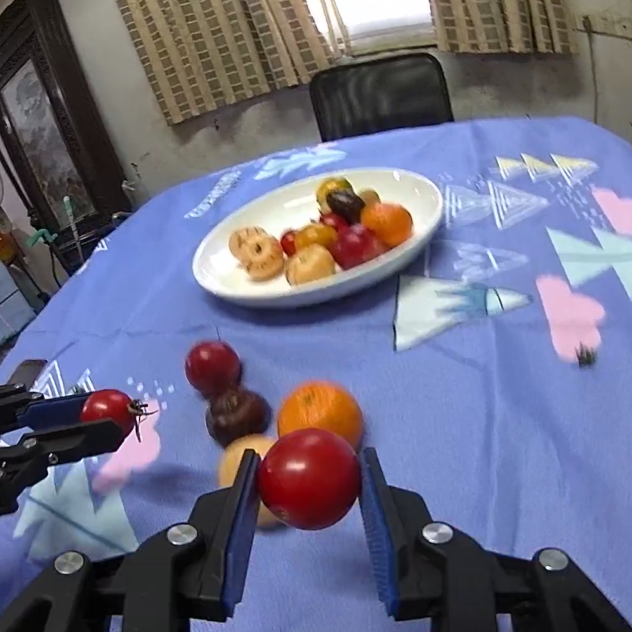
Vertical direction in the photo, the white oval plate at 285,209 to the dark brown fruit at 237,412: down.
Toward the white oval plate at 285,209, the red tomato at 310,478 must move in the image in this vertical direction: up.
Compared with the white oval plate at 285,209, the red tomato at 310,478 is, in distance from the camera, closer.
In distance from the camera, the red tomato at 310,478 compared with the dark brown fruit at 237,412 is closer.
